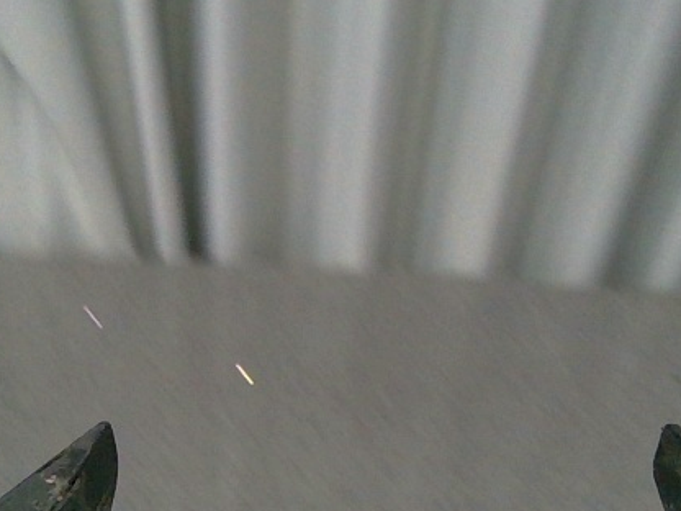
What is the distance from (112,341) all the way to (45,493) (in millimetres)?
437

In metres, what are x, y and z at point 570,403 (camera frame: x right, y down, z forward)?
(0.177, 0.114, 0.500)

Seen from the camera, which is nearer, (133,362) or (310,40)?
(133,362)

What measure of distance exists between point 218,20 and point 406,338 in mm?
304

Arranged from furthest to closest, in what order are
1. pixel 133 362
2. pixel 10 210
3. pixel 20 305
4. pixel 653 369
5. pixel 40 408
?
pixel 10 210 → pixel 653 369 → pixel 20 305 → pixel 133 362 → pixel 40 408

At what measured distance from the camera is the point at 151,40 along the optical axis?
559 millimetres

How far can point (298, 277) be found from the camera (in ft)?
1.962

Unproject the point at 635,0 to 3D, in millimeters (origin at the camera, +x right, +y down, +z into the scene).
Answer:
(251, -216, 572)

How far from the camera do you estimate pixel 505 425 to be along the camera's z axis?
18.54 inches

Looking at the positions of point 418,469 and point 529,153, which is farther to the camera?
point 529,153

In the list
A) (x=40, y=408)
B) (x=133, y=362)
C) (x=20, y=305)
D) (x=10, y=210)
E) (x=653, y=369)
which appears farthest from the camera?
(x=10, y=210)

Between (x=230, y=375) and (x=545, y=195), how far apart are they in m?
0.369

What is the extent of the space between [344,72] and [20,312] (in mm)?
343

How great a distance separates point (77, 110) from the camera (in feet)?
1.935

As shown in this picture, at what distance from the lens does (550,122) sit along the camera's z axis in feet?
2.056

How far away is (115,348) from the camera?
48.4 centimetres

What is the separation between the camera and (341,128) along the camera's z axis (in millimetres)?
612

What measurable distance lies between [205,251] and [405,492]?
30.5cm

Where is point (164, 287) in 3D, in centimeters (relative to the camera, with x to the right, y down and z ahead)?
(-15.1, 2.8, 55.5)

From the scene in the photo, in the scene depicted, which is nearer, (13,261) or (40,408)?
(40,408)

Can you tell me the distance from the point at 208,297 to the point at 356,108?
0.217m

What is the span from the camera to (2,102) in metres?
0.597

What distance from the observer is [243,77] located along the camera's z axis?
57.9cm
